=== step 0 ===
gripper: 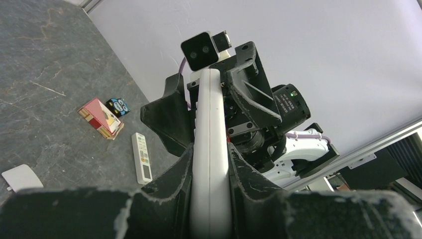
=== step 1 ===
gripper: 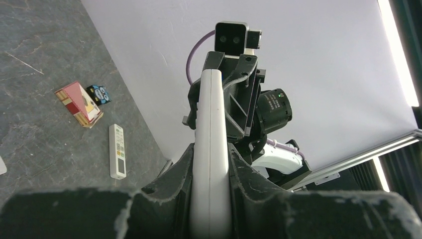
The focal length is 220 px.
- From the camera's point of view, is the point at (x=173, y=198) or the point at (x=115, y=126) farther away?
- the point at (x=115, y=126)
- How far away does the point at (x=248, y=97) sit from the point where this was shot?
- approx. 24.4cm
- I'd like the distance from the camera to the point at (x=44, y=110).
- approx. 40.6cm
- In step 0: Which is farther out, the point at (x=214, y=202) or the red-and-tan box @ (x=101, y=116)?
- the red-and-tan box @ (x=101, y=116)
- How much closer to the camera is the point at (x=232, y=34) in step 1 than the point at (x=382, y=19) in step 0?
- 40.5cm
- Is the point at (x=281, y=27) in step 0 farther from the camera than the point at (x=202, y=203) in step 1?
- yes
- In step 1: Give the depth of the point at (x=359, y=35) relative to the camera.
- approx. 75.4cm
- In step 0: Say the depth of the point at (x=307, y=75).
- approx. 76.4cm
